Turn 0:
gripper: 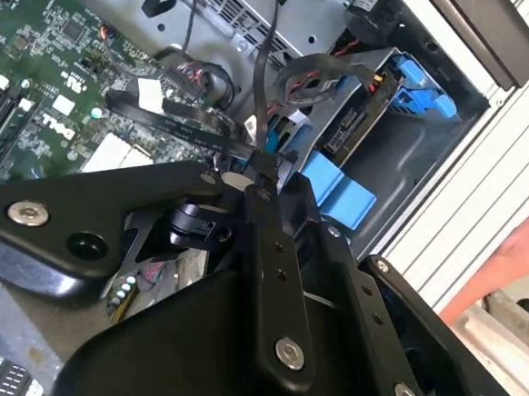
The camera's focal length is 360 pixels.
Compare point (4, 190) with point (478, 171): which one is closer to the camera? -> Point (4, 190)
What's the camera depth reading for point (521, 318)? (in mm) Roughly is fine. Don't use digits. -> Seven hundred forty-six millimetres
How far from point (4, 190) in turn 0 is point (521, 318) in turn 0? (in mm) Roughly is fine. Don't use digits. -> Nine hundred thirty-four millimetres
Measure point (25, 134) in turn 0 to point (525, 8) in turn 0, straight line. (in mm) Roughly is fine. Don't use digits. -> Five hundred five millimetres
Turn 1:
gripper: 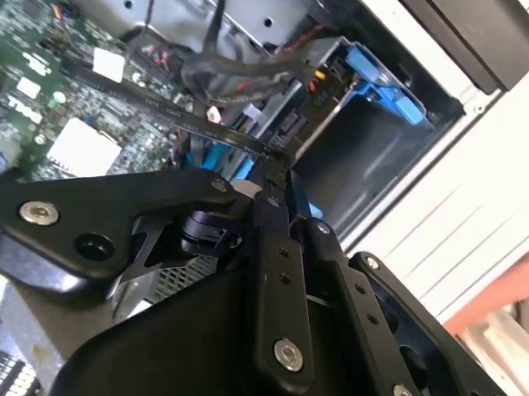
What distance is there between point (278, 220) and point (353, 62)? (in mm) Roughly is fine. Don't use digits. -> Ninety-four millimetres
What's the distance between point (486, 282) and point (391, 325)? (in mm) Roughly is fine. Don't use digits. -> Four hundred eight millimetres
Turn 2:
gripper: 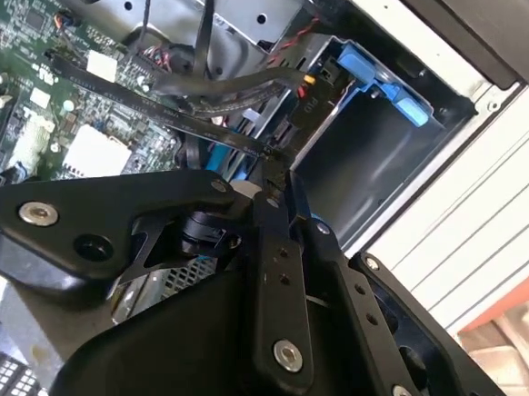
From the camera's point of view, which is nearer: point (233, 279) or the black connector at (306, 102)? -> Point (233, 279)
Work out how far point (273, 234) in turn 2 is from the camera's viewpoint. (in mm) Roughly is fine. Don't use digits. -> Ninety-eight millimetres
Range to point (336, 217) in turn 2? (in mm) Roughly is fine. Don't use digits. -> Two hundred thirteen millimetres
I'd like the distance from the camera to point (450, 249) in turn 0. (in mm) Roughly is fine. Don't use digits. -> Four hundred sixty-one millimetres
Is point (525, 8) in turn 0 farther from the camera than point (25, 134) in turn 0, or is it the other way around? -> Point (525, 8) in turn 0
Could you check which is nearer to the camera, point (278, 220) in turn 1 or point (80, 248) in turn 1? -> Point (80, 248) in turn 1
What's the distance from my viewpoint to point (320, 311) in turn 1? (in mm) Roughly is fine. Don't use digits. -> Eighty-eight millimetres
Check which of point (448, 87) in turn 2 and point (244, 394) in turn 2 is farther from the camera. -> Point (448, 87) in turn 2
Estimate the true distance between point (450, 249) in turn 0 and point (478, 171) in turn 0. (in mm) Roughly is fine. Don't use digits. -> One hundred six millimetres
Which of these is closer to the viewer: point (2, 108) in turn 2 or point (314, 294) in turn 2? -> Point (314, 294) in turn 2
